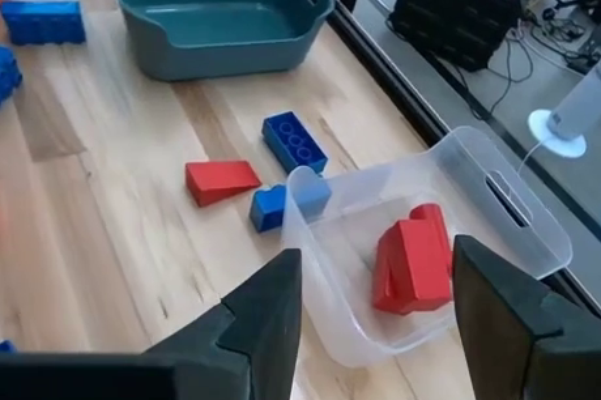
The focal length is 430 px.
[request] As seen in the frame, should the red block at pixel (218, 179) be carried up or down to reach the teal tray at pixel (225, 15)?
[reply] up
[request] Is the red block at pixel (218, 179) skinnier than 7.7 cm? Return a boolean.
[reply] true
